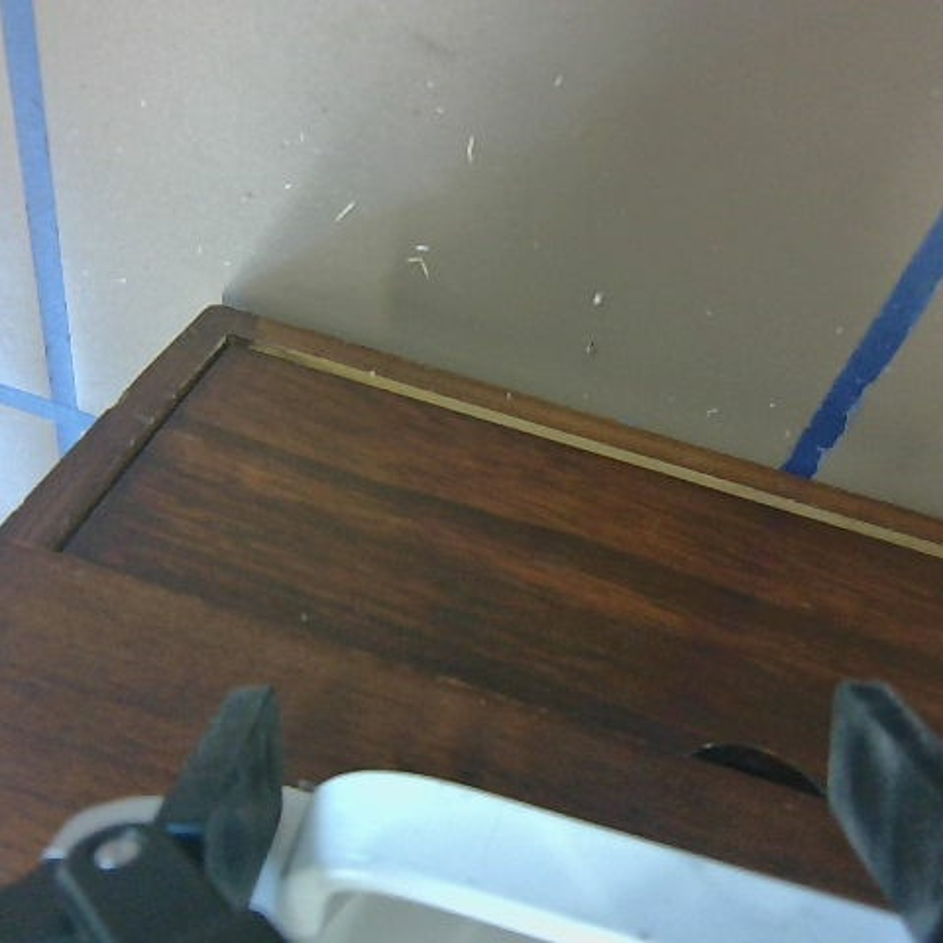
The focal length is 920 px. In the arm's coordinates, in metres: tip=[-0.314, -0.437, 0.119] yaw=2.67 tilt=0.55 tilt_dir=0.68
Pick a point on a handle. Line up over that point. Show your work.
Handle: pixel (492, 835)
Spot straight below the gripper: (642, 325)
Error right in the image ≈ -0.006 m
Error up in the image ≈ -0.011 m
Image right, in the arm's axes = (cos(yaw), sin(yaw)) = (cos(2.67), sin(2.67)) = (-0.891, 0.454)
Image up, in the arm's axes = (-sin(yaw), cos(yaw)) = (-0.454, -0.891)
Move = error right × image right + error up × image up = -0.006 × (-0.891, 0.454) + (-0.011) × (-0.454, -0.891) = (0.010, 0.007) m
Target = tip + move = (-0.314, -0.437) + (0.010, 0.007) = (-0.304, -0.430) m
Length of the move = √(0.010² + 0.007²) = 0.012 m
Lined up already (within 0.02 m)? 0.012 < 0.02, so yes
